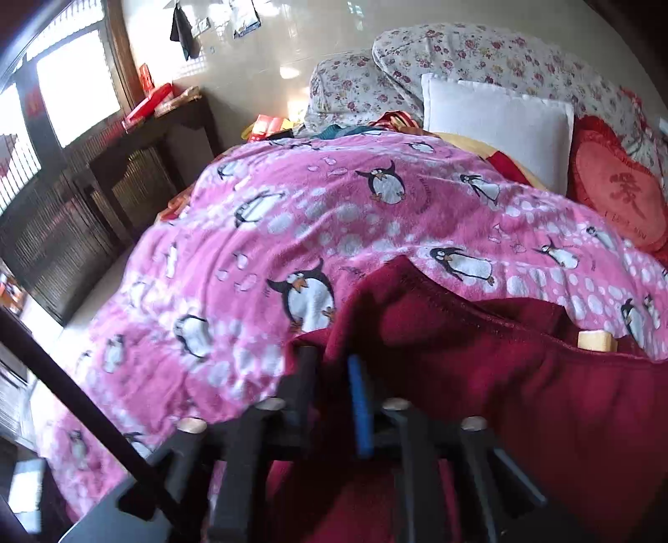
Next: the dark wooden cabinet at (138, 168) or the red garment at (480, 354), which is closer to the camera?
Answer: The red garment, it seems.
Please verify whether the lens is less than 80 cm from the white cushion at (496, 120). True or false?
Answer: True.
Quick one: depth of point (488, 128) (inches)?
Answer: 15.5 in, roughly.
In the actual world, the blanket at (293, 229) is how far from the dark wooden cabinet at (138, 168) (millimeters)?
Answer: Roughly 2354 mm.
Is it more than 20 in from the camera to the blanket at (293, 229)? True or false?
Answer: False.
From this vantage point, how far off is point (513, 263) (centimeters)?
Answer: Maybe 16.7 cm.
